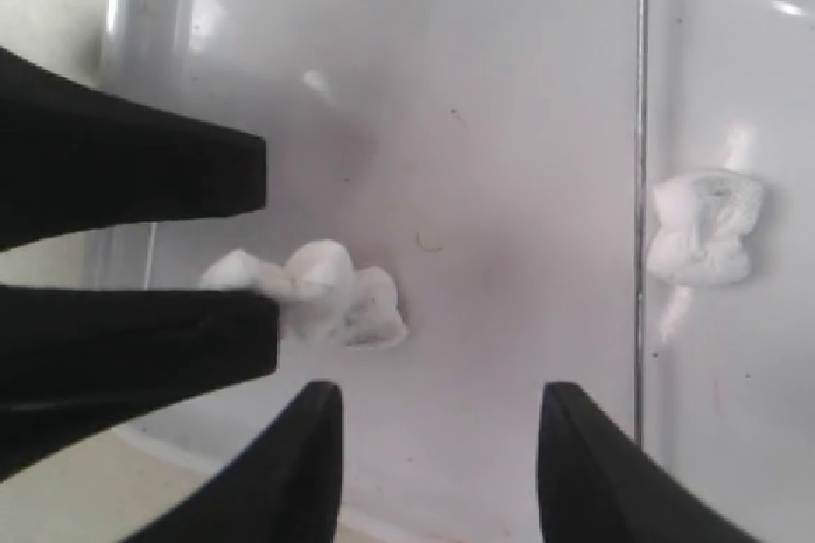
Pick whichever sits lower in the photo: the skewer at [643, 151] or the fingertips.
the fingertips
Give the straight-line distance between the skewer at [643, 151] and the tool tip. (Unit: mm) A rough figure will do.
103 mm
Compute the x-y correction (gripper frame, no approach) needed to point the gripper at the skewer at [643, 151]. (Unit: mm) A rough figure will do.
right: 55 mm; up: 31 mm
